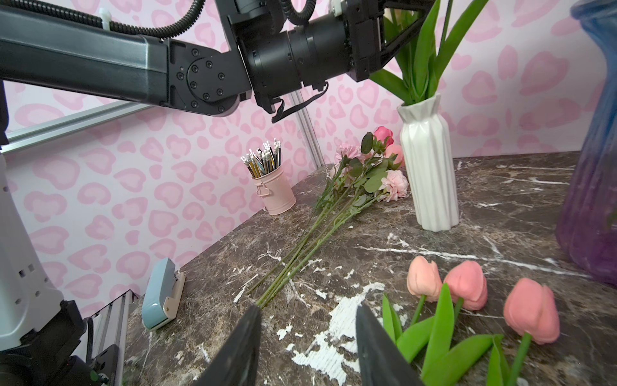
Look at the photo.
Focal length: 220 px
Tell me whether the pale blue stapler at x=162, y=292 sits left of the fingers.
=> Yes.
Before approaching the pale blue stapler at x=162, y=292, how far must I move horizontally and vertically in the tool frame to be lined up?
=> 10.8in to the left, 9.8in down.
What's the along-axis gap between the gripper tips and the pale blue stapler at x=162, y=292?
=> 8.7in.
